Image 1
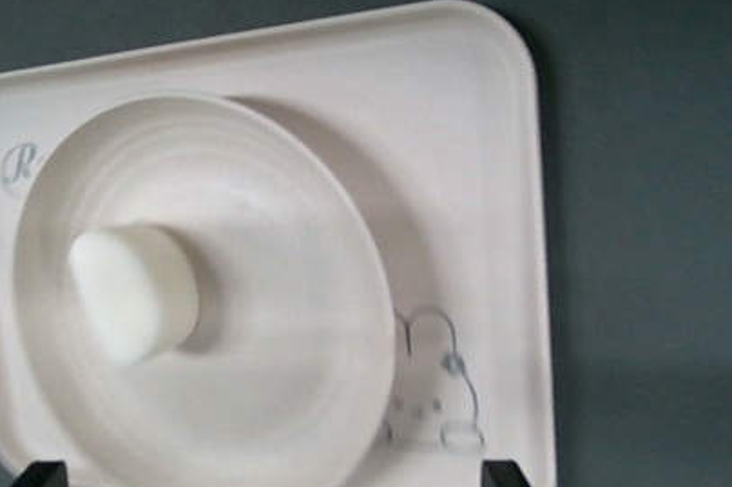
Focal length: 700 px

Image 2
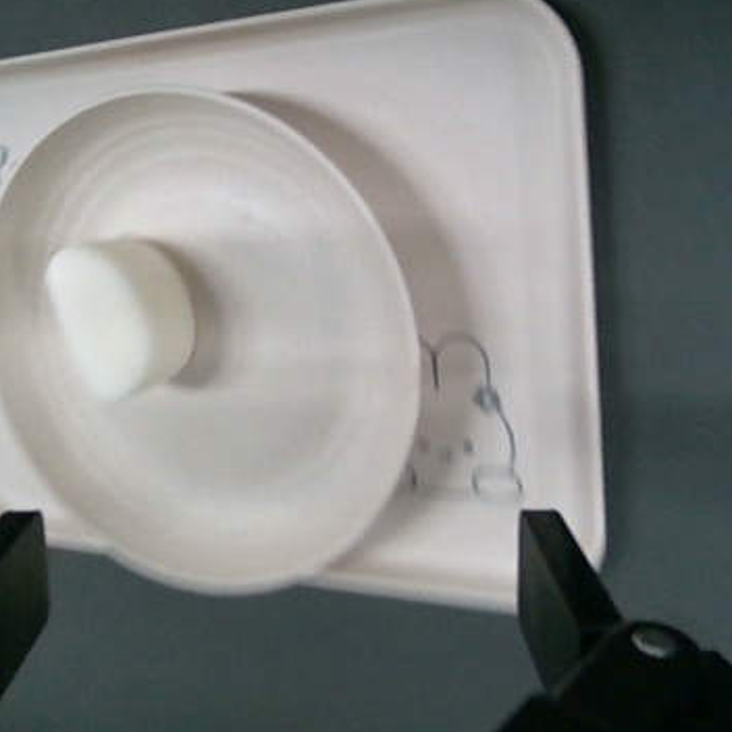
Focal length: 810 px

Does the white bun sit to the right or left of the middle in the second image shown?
left

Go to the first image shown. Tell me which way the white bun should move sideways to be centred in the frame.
right

